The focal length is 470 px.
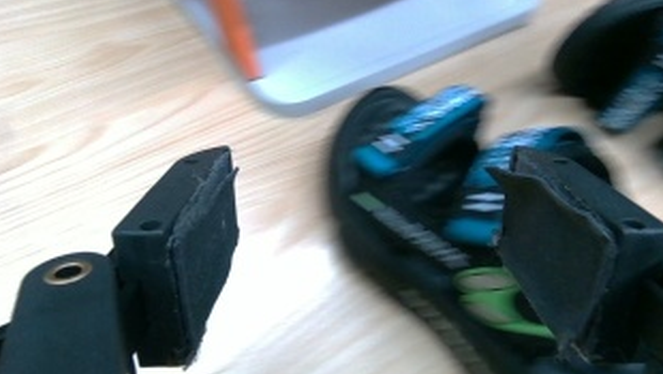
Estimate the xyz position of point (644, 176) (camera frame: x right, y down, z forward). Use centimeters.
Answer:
(18.7, -0.6, 27.2)

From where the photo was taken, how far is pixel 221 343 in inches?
7.81

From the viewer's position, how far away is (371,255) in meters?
0.206

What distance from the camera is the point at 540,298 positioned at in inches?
3.65

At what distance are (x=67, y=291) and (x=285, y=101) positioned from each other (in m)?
0.220

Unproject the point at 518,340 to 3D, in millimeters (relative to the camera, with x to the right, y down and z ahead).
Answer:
(70, 57, 170)

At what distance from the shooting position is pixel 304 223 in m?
0.238

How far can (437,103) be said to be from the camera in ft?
0.681

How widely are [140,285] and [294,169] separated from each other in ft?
0.608

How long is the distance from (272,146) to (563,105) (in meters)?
0.195

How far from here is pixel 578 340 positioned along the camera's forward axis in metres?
0.080

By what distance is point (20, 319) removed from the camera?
6.3 cm

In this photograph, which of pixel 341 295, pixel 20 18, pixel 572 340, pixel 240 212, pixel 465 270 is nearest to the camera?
pixel 572 340

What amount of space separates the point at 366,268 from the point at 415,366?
0.048m

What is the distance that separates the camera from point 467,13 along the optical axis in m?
0.346

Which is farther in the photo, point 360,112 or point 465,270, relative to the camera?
point 360,112

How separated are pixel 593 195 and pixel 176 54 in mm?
290

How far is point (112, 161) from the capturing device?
25.5cm

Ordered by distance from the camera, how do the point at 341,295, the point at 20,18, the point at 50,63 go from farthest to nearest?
the point at 20,18 → the point at 50,63 → the point at 341,295

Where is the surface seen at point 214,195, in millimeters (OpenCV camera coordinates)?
(-24, 2, 95)

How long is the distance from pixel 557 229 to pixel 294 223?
0.163m

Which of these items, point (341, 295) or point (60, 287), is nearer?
point (60, 287)

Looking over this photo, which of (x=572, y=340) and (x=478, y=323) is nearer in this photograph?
(x=572, y=340)
